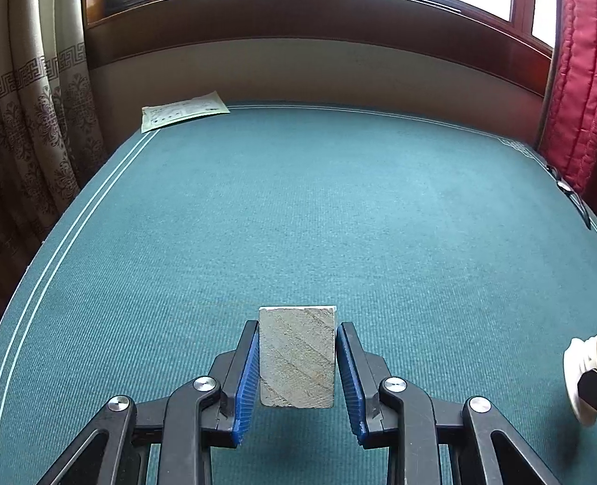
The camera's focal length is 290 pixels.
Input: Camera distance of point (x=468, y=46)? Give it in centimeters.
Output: 41.7 cm
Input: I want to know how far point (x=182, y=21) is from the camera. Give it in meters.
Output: 0.406 m
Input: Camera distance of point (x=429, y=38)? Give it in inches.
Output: 16.6 in
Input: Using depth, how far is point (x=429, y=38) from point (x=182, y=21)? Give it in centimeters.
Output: 48.0 cm
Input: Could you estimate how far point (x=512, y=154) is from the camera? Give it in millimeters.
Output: 414 mm
